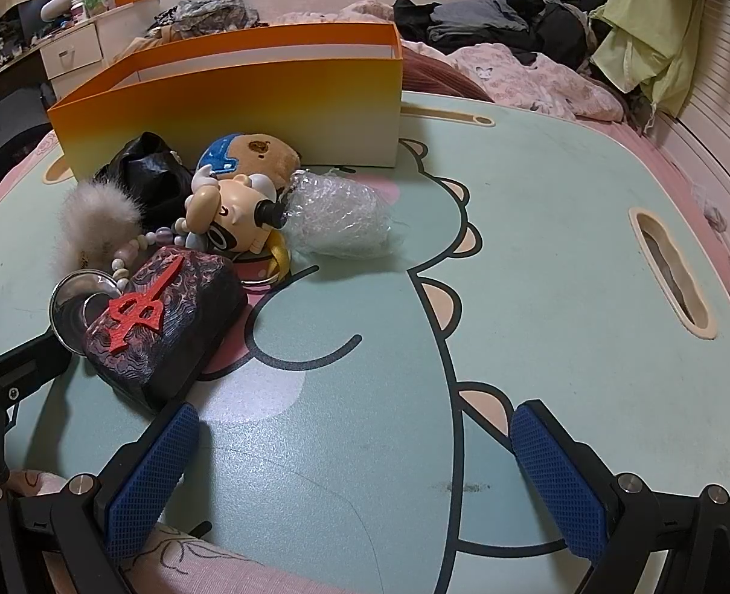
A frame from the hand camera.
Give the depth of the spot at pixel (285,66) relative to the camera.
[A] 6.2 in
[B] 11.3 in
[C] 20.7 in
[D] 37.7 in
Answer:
A
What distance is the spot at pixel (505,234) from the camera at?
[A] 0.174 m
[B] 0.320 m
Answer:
A
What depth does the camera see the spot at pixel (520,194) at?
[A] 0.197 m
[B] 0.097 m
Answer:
A
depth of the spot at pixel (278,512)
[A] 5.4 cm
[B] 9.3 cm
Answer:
B
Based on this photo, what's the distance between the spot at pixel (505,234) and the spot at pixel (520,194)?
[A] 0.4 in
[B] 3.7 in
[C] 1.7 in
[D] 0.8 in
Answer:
C
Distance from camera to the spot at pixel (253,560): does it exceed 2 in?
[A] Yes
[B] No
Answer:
A
